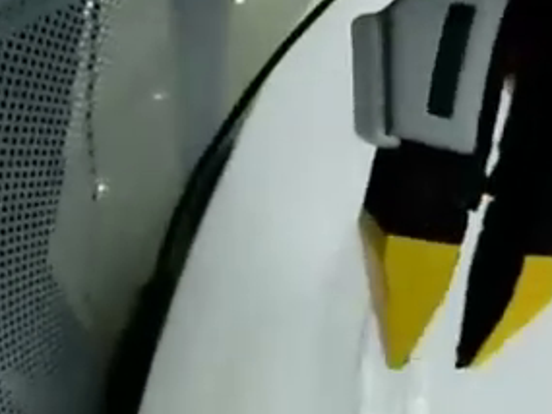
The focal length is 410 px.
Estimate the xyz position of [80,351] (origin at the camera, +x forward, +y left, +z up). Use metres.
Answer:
(0.187, 0.104, -0.071)

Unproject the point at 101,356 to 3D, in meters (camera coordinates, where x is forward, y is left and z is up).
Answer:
(0.194, 0.095, -0.076)

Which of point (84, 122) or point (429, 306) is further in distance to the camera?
point (84, 122)

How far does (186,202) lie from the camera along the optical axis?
26.5cm

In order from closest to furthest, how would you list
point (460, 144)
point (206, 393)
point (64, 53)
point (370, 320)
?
point (460, 144) → point (64, 53) → point (206, 393) → point (370, 320)

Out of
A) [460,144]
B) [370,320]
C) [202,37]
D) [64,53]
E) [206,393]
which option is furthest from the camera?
[370,320]

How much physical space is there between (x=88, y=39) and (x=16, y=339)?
0.130 meters

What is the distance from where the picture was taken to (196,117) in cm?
26.1

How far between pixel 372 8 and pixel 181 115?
0.427 m

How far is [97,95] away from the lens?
17.5 centimetres

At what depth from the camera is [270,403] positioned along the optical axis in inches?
8.34

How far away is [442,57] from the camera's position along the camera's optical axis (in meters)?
0.086

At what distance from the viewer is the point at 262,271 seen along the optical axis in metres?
0.253

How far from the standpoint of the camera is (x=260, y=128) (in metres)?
0.313

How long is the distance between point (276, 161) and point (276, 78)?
0.309 feet

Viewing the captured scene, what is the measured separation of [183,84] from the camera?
230 millimetres

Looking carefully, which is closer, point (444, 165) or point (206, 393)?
point (444, 165)

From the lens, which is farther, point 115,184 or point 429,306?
point 115,184

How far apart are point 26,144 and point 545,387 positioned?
46.5cm

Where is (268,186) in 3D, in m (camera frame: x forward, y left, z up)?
(0.288, 0.006, 0.014)

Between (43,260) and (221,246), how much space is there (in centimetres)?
11.1

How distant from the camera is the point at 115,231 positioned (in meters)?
0.221

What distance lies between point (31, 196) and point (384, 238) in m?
0.141
